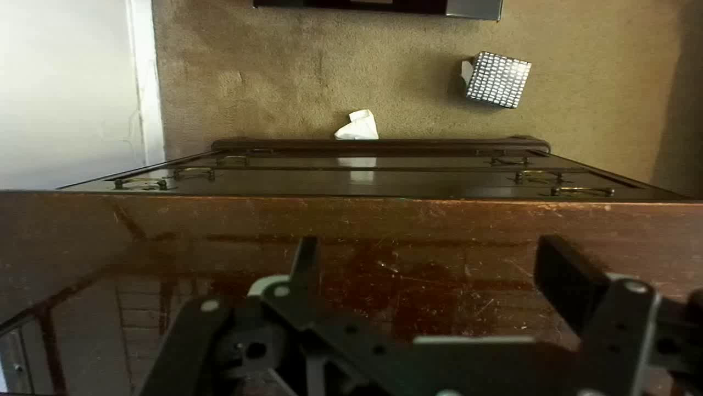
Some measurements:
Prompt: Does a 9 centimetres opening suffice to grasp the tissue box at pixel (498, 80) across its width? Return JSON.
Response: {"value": false}

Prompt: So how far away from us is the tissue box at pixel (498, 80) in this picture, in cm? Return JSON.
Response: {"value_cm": 106.4}

